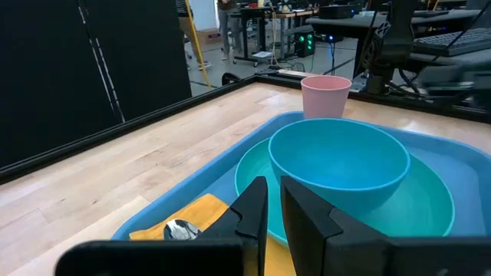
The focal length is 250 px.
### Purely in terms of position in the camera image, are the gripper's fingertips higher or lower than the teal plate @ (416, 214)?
Higher.

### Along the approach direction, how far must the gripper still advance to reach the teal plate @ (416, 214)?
Approximately 0.144m.

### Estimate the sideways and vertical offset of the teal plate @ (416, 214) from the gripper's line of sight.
Right: 0.186m, down: 0.122m.

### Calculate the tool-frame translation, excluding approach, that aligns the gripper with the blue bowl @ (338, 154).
Right: 0.116m, down: 0.080m.

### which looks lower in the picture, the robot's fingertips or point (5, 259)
Point (5, 259).

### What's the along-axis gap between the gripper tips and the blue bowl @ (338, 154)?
Approximately 0.222m.

